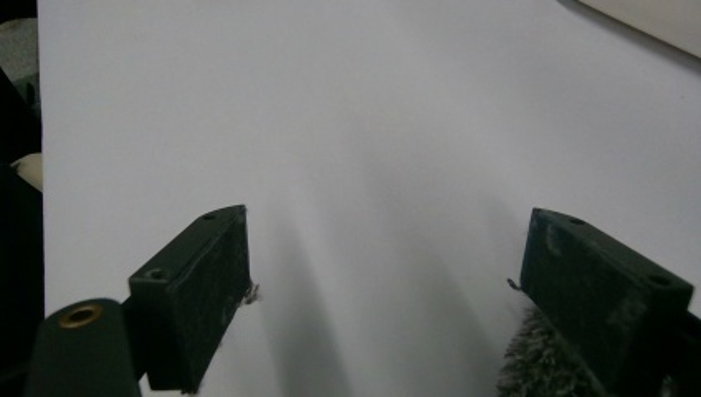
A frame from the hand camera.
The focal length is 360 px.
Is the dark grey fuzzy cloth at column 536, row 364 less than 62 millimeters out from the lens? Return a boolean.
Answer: false
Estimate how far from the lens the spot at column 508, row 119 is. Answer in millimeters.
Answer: 153
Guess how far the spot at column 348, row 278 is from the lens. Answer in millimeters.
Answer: 122
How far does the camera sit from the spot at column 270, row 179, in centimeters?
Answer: 14.4
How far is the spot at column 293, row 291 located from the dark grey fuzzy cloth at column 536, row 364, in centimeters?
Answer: 7.3
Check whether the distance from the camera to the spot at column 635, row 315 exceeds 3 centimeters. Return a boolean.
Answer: true
